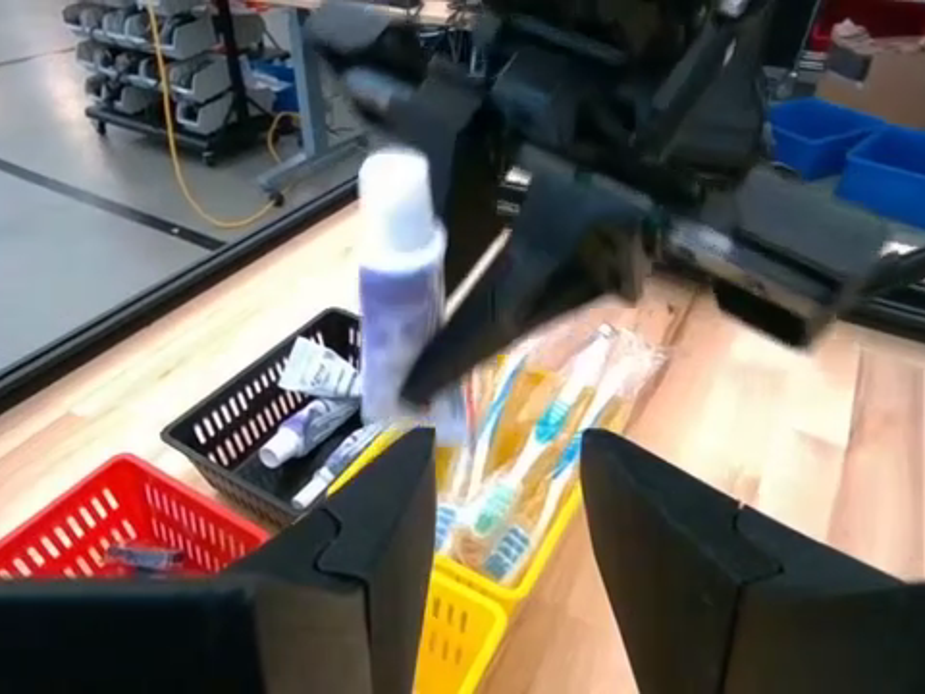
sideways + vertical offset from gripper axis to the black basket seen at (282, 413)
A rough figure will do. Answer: Shift 131 millimetres left and 130 millimetres down.
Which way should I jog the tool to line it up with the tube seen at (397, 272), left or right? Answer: Left, no doubt.
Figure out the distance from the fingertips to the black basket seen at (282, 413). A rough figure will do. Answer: Approximately 346 millimetres.
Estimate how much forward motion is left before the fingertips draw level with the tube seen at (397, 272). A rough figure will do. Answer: About 56 millimetres along the axis.
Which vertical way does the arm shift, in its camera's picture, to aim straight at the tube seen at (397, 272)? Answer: Camera frame says up.
